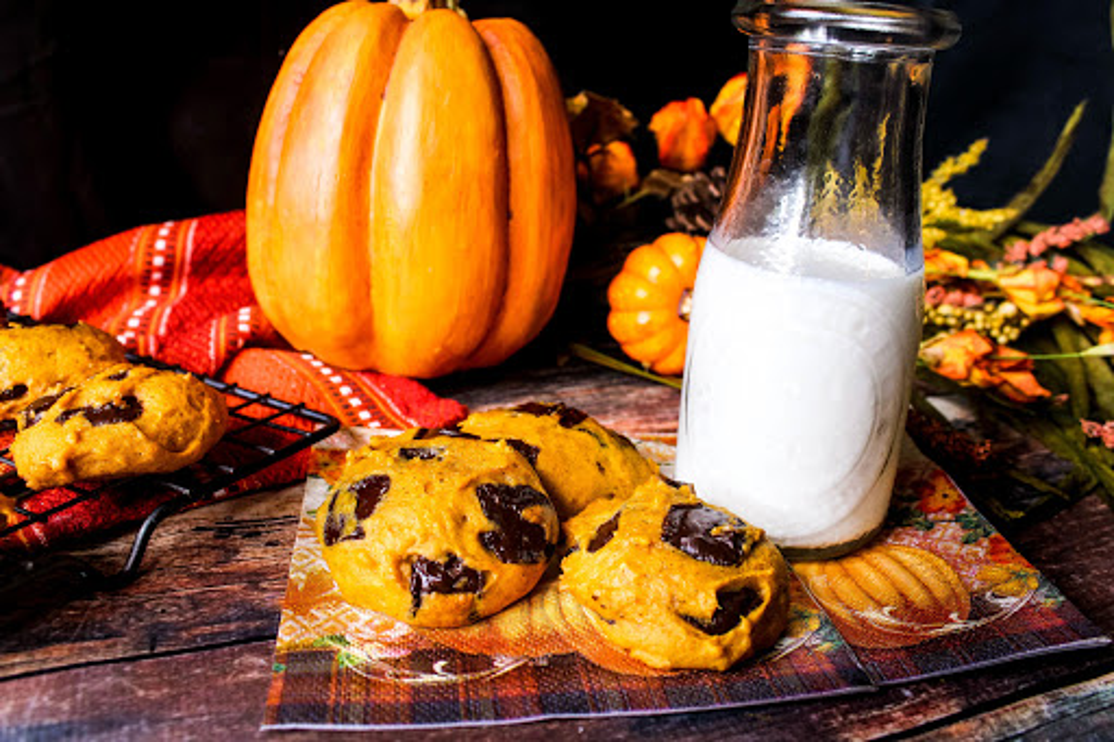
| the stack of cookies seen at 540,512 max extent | 120 mm. |
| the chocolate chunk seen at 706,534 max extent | 22 mm. |
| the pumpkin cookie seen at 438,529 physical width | 62 mm. |
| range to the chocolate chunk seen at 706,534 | 381 mm. |
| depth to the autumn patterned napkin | 373 mm. |
